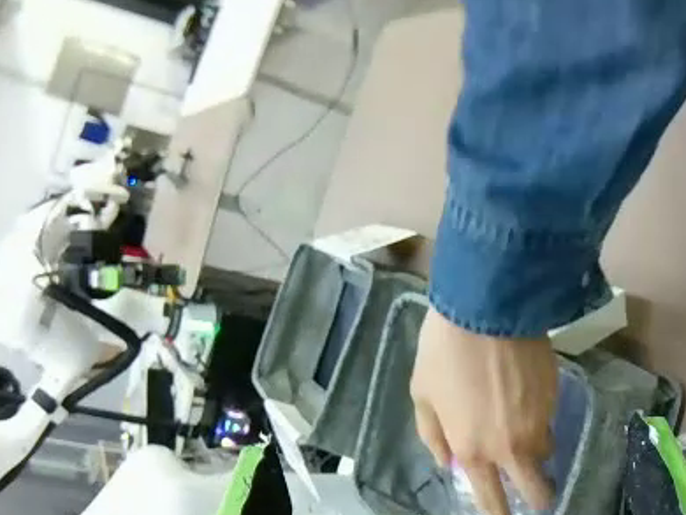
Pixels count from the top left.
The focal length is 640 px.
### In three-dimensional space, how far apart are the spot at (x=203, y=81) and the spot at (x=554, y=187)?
2.4 metres

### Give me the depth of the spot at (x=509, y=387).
0.3 metres

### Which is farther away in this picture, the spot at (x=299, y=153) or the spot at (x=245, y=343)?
the spot at (x=299, y=153)

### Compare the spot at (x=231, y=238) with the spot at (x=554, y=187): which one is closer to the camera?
the spot at (x=554, y=187)

